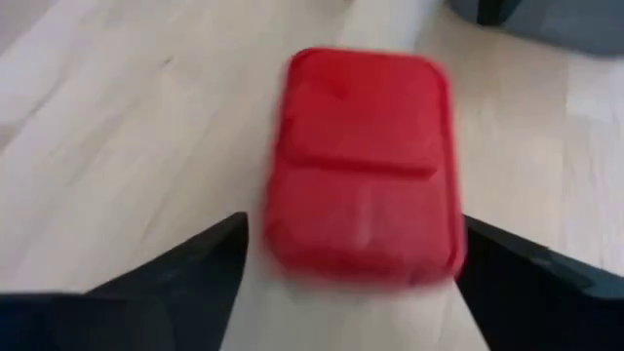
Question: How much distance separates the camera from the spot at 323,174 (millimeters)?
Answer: 74 mm.

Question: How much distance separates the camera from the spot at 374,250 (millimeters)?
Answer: 68 mm.

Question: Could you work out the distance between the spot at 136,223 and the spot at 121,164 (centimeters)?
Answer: 3.5 cm.

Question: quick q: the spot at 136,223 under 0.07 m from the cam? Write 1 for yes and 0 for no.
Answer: 0

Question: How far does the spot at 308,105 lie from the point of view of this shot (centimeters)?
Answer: 8.0 cm.

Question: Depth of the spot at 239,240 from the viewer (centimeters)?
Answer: 9.7 cm.

